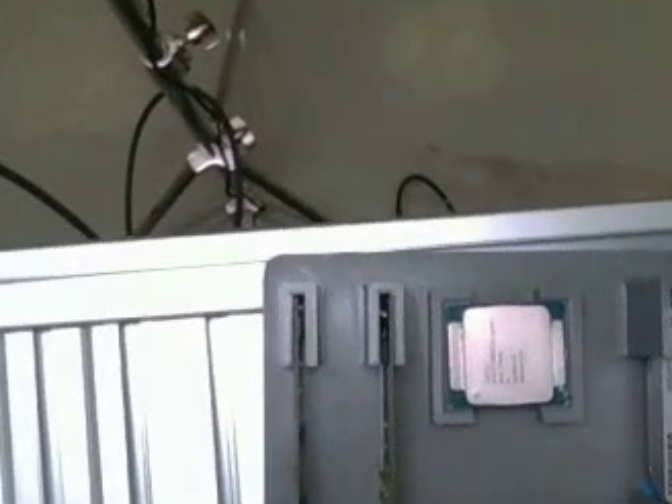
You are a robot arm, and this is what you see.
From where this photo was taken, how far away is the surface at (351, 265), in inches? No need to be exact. 14 inches
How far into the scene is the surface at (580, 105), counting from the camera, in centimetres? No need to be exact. 125 centimetres
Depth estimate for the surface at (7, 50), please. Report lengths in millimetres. 1226 millimetres
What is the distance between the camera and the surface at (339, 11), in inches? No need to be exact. 49 inches
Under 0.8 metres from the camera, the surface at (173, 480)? yes
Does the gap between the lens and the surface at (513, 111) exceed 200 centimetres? no
